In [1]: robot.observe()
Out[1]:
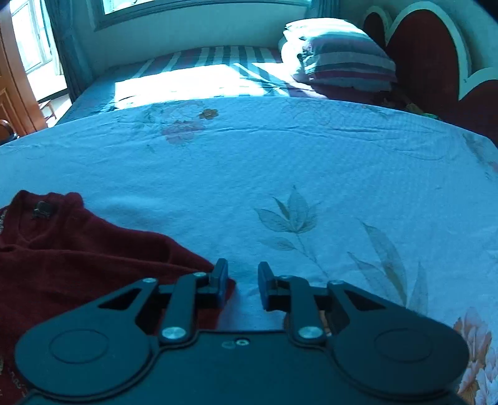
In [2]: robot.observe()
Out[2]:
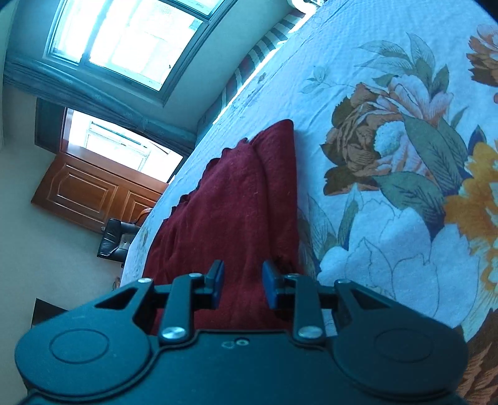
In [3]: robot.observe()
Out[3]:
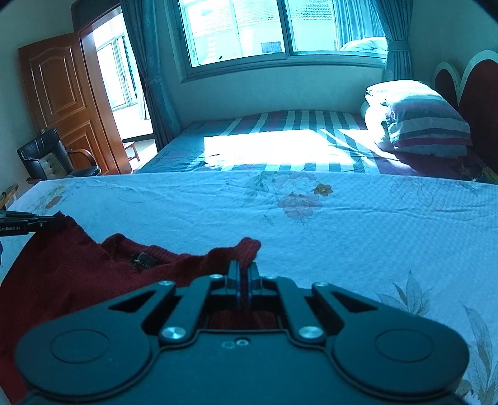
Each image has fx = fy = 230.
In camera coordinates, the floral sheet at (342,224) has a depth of 263 millimetres.
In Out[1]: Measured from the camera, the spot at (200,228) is 200 millimetres away.
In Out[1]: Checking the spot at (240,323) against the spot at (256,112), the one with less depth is the spot at (240,323).
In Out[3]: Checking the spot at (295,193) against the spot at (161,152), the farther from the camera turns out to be the spot at (161,152).
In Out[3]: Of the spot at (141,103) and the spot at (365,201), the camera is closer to the spot at (365,201).
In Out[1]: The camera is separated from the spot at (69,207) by 188 millimetres.
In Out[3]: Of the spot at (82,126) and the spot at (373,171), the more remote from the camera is the spot at (82,126).
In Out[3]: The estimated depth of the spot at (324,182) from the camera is 346 millimetres.
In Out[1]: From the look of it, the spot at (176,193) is 223 millimetres from the camera.
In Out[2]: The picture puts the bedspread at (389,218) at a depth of 127 millimetres.
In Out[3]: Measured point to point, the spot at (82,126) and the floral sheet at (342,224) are 2604 millimetres apart.
